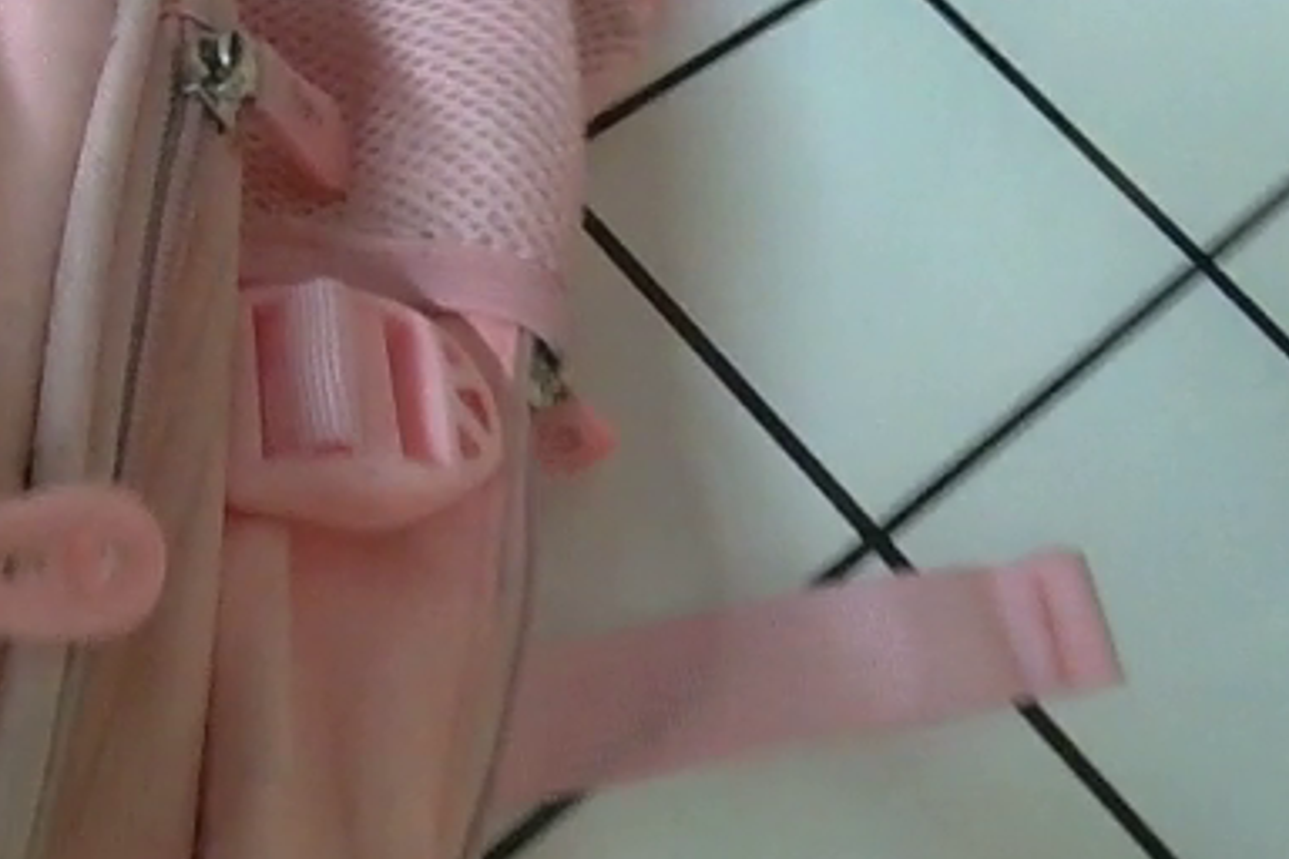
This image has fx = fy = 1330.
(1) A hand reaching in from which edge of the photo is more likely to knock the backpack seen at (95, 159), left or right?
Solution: Left.
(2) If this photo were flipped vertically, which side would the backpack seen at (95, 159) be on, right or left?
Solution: Left.
